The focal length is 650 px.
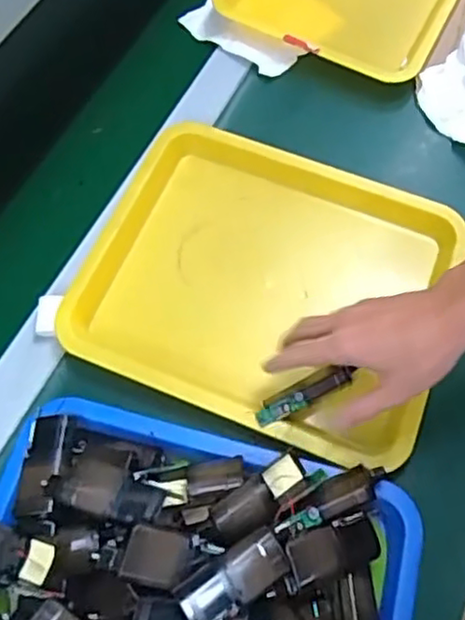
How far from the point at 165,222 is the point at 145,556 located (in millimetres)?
302

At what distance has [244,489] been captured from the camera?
1.684 ft

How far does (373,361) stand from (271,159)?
271 mm

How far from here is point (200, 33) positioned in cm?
77.1

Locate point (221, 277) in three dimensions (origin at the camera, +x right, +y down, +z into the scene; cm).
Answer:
(-0.9, -3.4, 65.0)

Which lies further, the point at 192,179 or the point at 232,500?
the point at 192,179

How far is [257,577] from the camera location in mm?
482

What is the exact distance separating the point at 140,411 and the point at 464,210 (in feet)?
1.182

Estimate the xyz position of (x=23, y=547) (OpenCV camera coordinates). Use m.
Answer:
(-0.149, 0.167, 0.526)

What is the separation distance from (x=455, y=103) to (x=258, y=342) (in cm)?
34.3

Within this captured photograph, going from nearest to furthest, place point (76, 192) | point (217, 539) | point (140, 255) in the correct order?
1. point (217, 539)
2. point (140, 255)
3. point (76, 192)

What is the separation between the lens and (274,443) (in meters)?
0.564

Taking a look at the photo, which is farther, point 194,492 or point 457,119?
point 457,119

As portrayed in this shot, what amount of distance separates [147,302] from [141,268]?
0.113ft

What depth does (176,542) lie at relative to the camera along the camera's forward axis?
0.497 meters

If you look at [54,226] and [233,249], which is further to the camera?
[54,226]

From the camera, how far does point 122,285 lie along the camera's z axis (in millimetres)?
638

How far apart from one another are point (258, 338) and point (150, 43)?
16.12 inches

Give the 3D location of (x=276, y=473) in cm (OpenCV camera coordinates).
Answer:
(3.6, 12.1, 52.7)

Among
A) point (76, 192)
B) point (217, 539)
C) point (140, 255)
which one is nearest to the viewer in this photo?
point (217, 539)

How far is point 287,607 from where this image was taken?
1.625 ft

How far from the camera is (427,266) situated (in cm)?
63.3

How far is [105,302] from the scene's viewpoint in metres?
0.630
